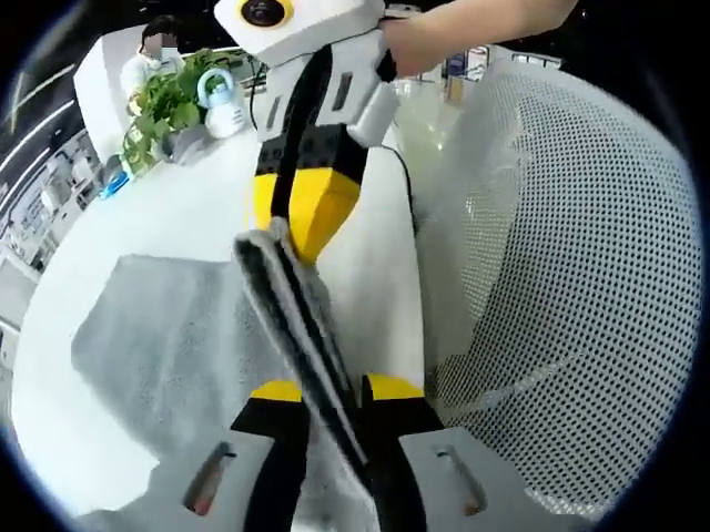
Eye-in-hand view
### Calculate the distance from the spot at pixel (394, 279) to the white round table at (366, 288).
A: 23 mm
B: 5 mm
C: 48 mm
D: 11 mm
A

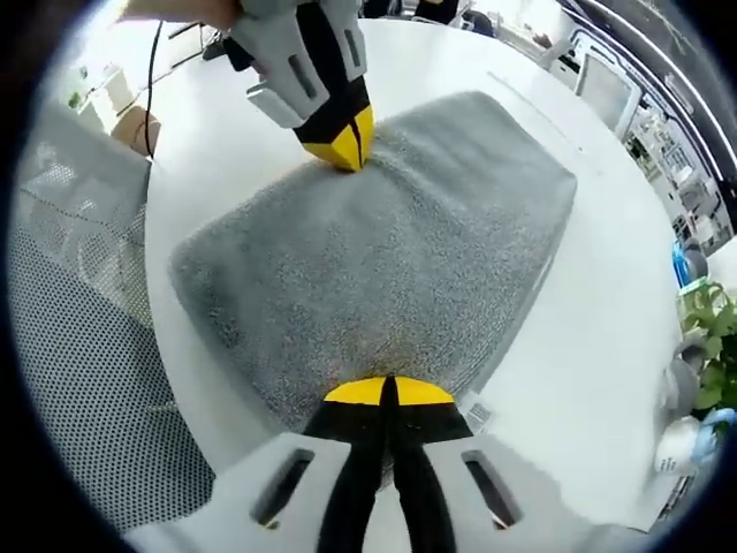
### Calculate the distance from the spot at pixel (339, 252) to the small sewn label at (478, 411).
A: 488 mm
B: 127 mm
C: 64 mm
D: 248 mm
B

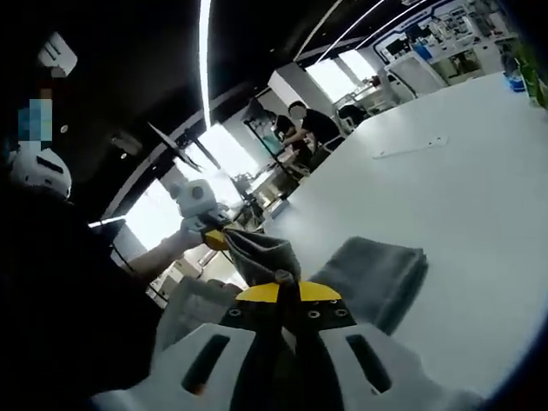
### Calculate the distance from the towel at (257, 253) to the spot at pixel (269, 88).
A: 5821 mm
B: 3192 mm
A

